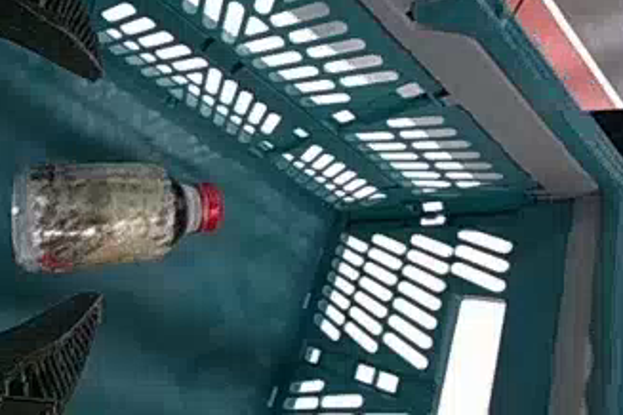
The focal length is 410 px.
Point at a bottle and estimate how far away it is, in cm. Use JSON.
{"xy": [115, 217], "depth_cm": 24.0}
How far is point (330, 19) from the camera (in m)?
0.202
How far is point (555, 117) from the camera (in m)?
0.205
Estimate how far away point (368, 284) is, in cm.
40.9
